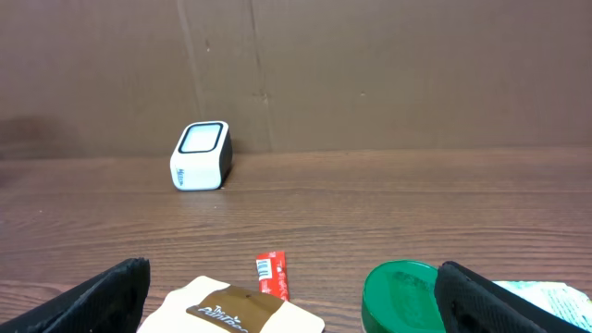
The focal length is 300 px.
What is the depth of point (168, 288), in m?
0.332
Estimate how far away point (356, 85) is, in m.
0.568
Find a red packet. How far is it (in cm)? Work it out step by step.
Position in the image: (270, 260)
Edge pixels: (259, 277), (286, 275)
Span in pixels = sqrt((286 - 259)**2 + (277 - 275)**2) = 27 px
True span ~ 2.9 cm
Distance from the camera = focal length * true span / span in pixels = 300 * 2.9 / 27 = 32.2 cm
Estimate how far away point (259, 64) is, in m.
0.581
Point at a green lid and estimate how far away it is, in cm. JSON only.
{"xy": [400, 308], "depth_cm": 18.8}
